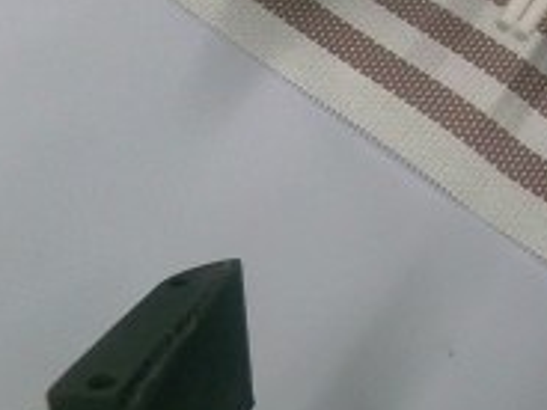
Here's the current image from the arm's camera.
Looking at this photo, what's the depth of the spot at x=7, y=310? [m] approximately 0.171 m
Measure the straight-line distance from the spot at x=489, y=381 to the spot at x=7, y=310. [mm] approximately 119 mm
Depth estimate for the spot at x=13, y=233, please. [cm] approximately 17.9 cm
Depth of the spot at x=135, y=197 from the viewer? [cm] approximately 17.9 cm
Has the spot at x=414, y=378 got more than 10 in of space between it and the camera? no
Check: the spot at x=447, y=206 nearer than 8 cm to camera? no
